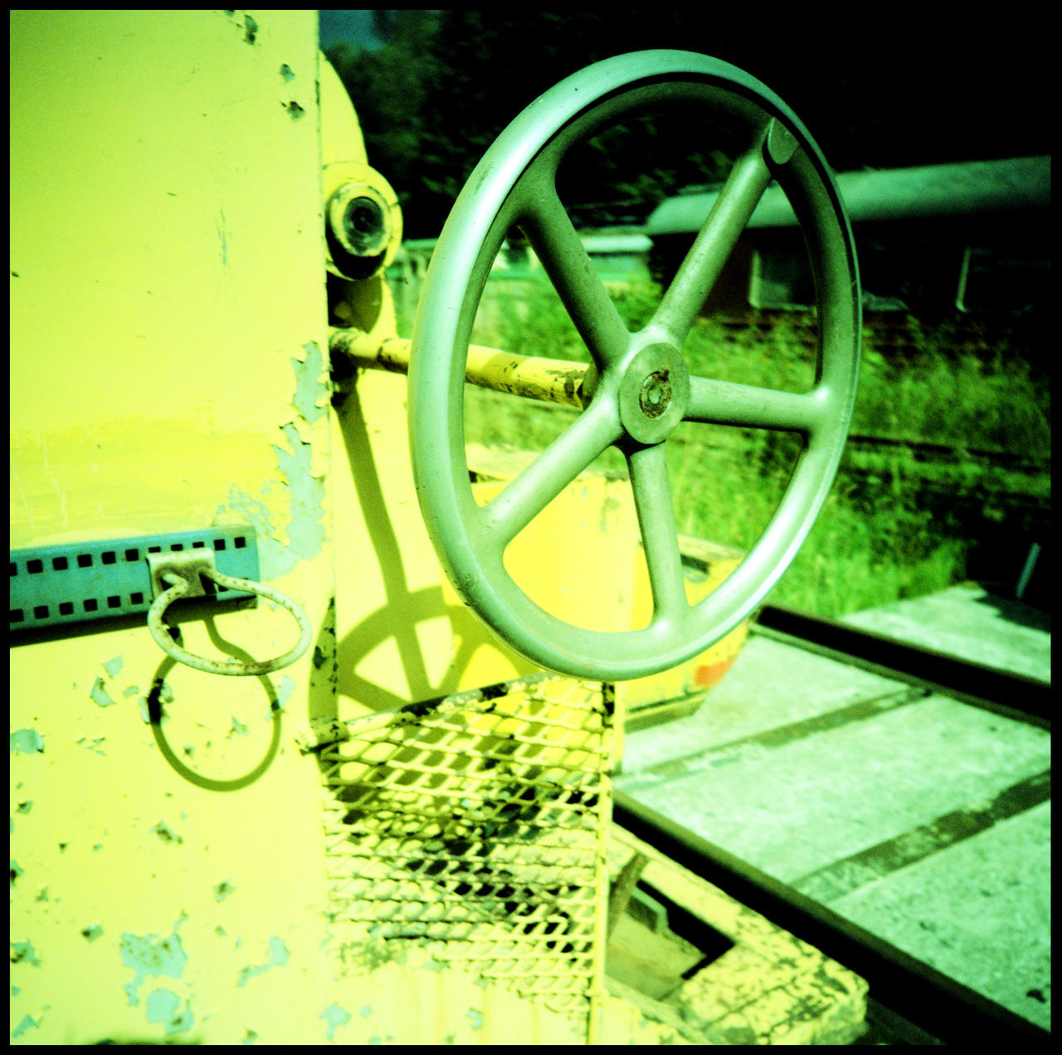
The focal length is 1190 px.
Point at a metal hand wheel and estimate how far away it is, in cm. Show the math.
Pixel: (630, 357)
Opposite edges: (571, 671), (685, 56)
Span in pixels = sqrt((685 - 571)^2 + (671 - 56)^2) = 625 px
True span ≈ 46.4 cm
Depth = focal length * true span / span in pixels = 1190 * 46.4 / 625 = 88.3 cm
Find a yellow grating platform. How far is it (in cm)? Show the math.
Pixel: (476, 836)
Opposite edges: (393, 712), (594, 1012)
Span in pixels = sqrt((594 - 393)^2 + (1012 - 712)^2) = 361 px
True span ≈ 32.7 cm
Depth = focal length * true span / span in pixels = 1190 * 32.7 / 361 = 107.8 cm
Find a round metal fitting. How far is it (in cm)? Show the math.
Pixel: (359, 220)
Opposite edges: (353, 162), (365, 277)
Span in pixels = sqrt((365 - 353)^2 + (277 - 162)^2) = 116 px
True span ≈ 9.9 cm
Depth = focal length * true span / span in pixels = 1190 * 9.9 / 116 = 101.6 cm
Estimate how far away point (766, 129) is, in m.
0.912
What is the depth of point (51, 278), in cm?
84.4
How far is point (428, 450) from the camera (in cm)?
81.1
